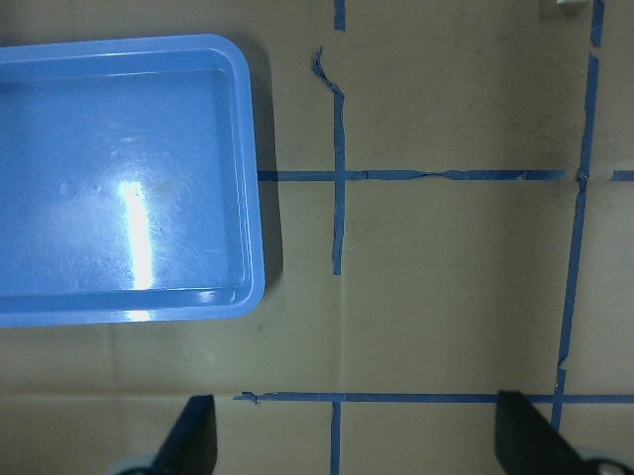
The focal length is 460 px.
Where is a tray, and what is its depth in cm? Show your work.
Location: (131, 212)
Edge pixels: (121, 40), (133, 320)
Size in the image = sqrt((133 - 121)^2 + (320 - 40)^2) = 280 px
Real size: about 26.2 cm
Depth = focal length * real size / size in the image = 460 * 26.2 / 280 = 43.0 cm
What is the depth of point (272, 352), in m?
0.495
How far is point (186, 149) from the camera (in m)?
0.455
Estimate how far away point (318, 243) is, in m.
0.470
